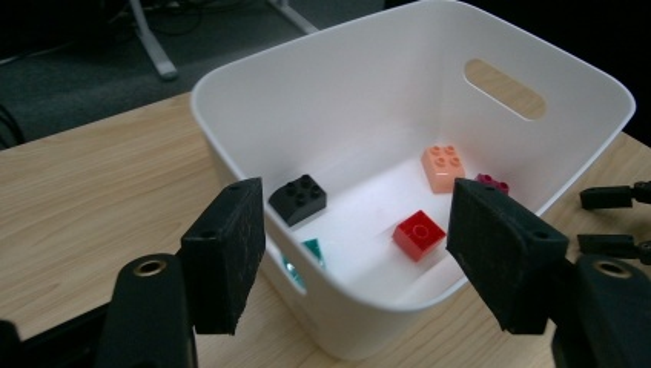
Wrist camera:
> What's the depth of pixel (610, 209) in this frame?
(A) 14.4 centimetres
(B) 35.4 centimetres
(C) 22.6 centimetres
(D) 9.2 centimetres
(B)
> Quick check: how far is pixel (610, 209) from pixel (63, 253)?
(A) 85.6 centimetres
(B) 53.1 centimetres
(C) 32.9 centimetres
(B)
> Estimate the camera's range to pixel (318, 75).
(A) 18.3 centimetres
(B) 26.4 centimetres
(B)
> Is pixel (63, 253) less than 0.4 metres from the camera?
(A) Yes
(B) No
(A)
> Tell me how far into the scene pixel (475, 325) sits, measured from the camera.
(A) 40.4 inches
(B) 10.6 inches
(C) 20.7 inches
(B)
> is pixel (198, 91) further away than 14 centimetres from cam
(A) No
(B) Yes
(B)
